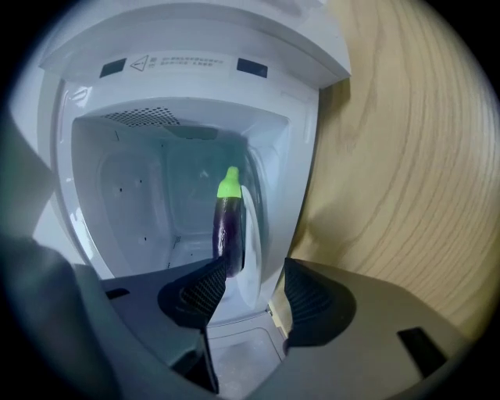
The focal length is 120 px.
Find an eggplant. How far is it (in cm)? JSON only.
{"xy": [228, 231], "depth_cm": 11.5}
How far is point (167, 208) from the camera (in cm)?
27.3
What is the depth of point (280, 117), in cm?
8.2
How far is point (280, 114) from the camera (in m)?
0.079
